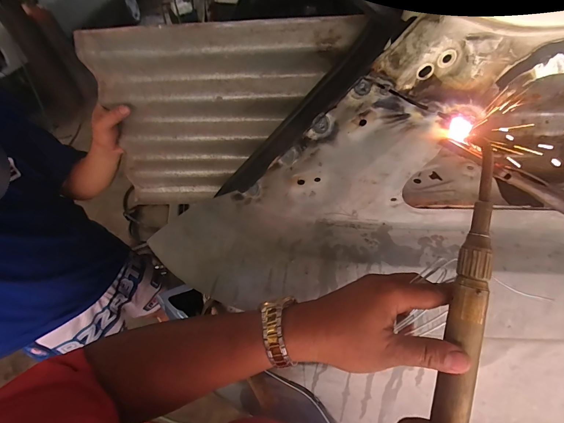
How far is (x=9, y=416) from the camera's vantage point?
206 mm

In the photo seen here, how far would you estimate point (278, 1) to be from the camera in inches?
44.91

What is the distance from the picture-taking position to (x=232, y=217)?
42.5 centimetres

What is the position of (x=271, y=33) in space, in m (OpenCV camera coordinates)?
(-0.014, -0.254, 0.416)

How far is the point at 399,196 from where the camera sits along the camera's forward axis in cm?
37.2

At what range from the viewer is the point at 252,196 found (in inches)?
16.80

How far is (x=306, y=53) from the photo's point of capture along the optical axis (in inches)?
16.69

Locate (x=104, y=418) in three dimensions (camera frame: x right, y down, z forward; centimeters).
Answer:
(-14.6, 17.0, 24.0)

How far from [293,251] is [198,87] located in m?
0.319

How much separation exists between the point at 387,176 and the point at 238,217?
209mm

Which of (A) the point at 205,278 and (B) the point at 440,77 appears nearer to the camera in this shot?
(B) the point at 440,77

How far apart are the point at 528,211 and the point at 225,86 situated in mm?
474

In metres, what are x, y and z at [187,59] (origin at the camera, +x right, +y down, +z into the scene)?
(-0.148, -0.238, 0.456)

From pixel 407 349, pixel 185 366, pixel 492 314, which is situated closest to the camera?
pixel 407 349

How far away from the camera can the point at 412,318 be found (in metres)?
0.314

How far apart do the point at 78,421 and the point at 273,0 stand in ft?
4.415

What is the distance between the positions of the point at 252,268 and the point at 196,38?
349 mm

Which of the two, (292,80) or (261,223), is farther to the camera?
(292,80)

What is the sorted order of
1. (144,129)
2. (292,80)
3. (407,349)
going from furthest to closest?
1. (144,129)
2. (292,80)
3. (407,349)

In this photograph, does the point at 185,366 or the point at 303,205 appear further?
the point at 303,205

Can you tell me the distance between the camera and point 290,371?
1.699 feet

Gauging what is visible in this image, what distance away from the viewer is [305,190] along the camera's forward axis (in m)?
0.398

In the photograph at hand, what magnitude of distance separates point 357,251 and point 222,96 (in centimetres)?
33.6
